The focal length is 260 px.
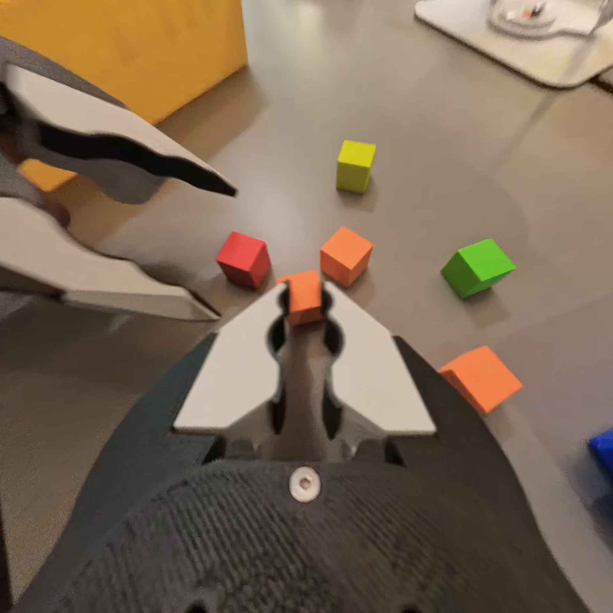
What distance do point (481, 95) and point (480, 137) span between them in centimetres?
6.5

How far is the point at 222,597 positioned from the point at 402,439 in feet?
0.145

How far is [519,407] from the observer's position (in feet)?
0.494

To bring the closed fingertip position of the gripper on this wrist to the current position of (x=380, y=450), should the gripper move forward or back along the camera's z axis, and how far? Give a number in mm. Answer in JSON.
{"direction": "back", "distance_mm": 94}

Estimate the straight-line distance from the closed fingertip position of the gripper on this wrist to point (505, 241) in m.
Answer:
0.162

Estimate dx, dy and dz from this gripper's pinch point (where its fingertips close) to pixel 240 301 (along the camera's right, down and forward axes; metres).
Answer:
(-0.047, 0.011, 0.031)

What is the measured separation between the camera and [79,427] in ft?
0.505

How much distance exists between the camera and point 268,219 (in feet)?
0.696

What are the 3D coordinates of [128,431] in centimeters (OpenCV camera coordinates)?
(-4.3, 3.0, 6.3)

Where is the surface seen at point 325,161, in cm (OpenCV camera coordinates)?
(1.7, -13.3, 23.6)

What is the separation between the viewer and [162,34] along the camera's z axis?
220 mm

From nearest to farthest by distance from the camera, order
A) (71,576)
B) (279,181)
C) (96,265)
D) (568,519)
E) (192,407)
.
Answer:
(71,576)
(192,407)
(96,265)
(568,519)
(279,181)

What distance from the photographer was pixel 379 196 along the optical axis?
0.715ft

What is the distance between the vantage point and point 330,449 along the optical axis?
146 millimetres

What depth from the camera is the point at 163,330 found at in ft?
0.580

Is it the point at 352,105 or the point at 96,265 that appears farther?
the point at 352,105

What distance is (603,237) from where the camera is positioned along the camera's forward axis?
0.193 metres

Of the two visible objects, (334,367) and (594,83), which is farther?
(594,83)

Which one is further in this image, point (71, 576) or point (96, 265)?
point (96, 265)

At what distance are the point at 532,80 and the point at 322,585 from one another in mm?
434

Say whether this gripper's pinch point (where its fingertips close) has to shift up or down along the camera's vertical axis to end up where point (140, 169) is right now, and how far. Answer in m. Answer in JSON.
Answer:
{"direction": "up", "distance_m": 0.064}

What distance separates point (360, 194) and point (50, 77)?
0.628 feet

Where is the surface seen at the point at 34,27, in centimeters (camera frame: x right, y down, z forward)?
(-17.6, -18.0, 16.6)

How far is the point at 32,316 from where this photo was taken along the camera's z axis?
7.24 inches

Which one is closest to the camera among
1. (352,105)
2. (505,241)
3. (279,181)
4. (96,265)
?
(96,265)

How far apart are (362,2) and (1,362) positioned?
22.16 inches

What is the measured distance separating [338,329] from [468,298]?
0.130 meters
